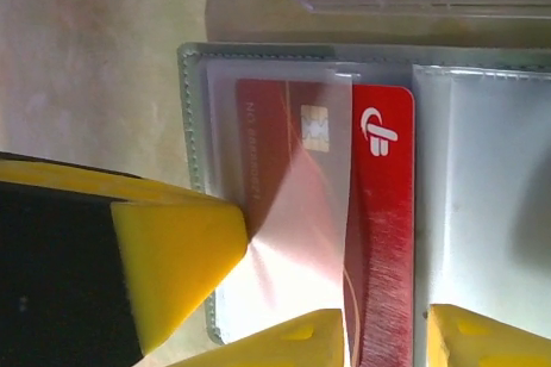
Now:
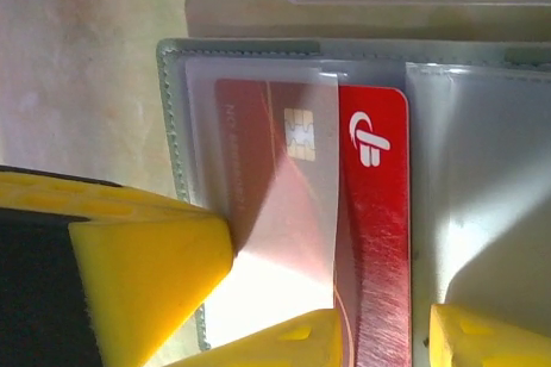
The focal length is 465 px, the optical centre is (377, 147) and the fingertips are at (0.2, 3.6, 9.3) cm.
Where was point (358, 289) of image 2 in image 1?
[365, 267]
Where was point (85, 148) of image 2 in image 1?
[95, 146]
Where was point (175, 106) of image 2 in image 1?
[194, 104]
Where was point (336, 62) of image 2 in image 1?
[350, 64]
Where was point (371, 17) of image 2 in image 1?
[380, 25]
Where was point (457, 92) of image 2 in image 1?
[457, 90]
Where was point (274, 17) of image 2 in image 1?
[290, 24]
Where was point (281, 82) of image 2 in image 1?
[299, 82]
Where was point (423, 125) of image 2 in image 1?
[427, 120]
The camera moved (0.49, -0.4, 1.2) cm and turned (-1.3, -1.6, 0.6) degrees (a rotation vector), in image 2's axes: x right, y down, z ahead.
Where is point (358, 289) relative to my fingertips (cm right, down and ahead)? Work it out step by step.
In image 1: (365, 267)
Lens distortion: small
Corrected for the turn = (365, 267) rotated by (1.3, 1.6, -0.6) degrees = (379, 256)
Disparity in y = 256 - 289 = -33 px
Pixels from centre = 256 - 147 = 109 px
Depth = (focal length * move down - pixels from centre * move ahead) / disparity = (465 * (-0.4) - 109 * 1.2) / (-33) = (-186 - 130.8) / (-33) = -316.8 / (-33) = 9.6 cm
Right of the camera = (x - centre x) * depth / focal length = (358 - 377) * 9.6 / 465 = -0.4 cm
Down from the camera = (y - centre y) * depth / focal length = (289 - 147) * 9.6 / 465 = 2.9 cm
Offset = (right, down, depth) - fingertips = (-0.4, 2.9, 9.6) - (0.2, 3.6, 9.3) = (-0.6, -0.7, 0.3) cm
Would closing now pinch that exact spot? maybe
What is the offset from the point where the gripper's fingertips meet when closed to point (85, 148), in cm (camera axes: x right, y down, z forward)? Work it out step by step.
In image 1: (95, 146)
Lens distortion: small
Corrected for the turn = (95, 146) rotated by (1.3, 1.6, -0.6) degrees = (112, 138)
Disparity in x = 112 - 85 = 27 px
Pixels from centre = 112 - 377 = -265 px
Depth = (focal length * move right - pixels from centre * move ahead) / disparity = (465 * 0.49 - (-265) * 1.2) / 27 = (227.85 - (-318)) / 27 = 545.85 / 27 = 20.2 cm
Right of the camera = (x - centre x) * depth / focal length = (85 - 377) * 20.2 / 465 = -12.7 cm
Down from the camera = (y - centre y) * depth / focal length = (148 - 147) * 20.2 / 465 = 0.0 cm
Offset = (right, down, depth) - fingertips = (-12.7, 0.0, 20.2) - (0.2, 3.6, 9.3) = (-12.9, -3.6, 10.9) cm
Would closing now pinch that exact spot? no
